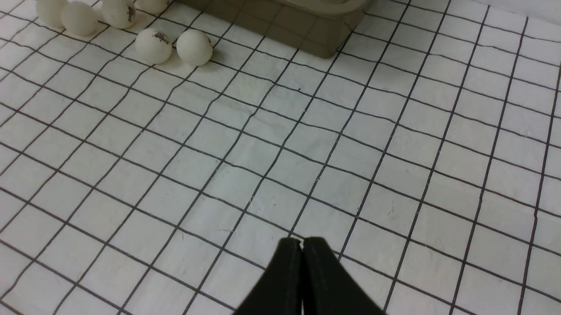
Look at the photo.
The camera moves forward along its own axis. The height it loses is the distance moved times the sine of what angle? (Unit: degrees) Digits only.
56
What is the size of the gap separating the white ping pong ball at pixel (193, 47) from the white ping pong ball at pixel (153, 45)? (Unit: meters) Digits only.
0.010
